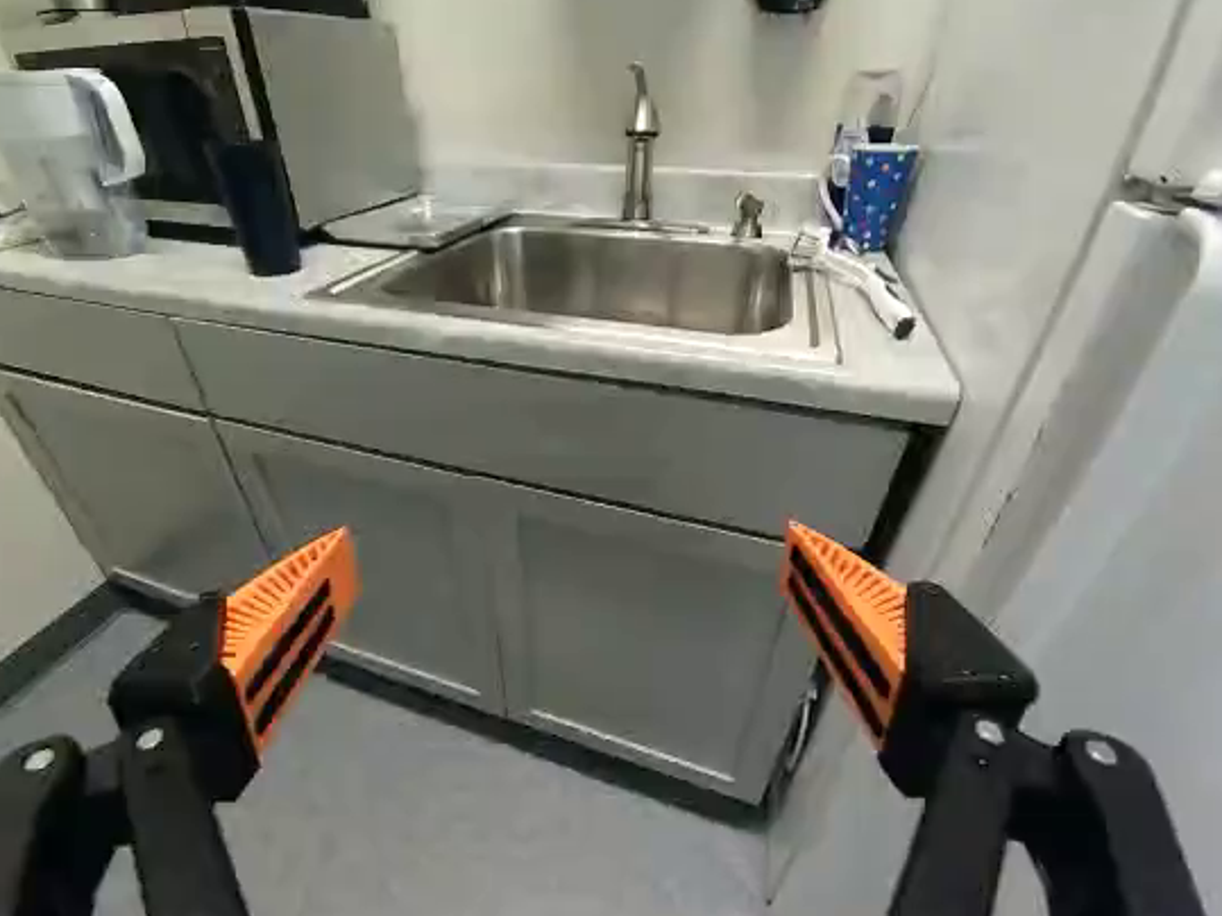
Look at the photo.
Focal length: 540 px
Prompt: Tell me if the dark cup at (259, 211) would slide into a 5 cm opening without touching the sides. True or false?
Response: false

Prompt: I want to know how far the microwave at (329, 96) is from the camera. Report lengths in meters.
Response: Roughly 0.870 m from the viewpoint.

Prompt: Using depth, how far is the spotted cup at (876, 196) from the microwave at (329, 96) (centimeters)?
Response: I'd say 85.3 cm.

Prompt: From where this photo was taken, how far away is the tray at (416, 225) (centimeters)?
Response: The depth is 93.5 cm.

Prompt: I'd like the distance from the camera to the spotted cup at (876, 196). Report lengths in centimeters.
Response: Its depth is about 75.2 cm.

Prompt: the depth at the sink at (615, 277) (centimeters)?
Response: The depth is 92.9 cm.

